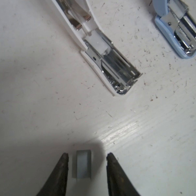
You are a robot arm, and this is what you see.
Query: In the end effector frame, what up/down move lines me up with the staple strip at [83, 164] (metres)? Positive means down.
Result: +0.006
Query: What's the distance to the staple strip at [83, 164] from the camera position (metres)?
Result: 0.096
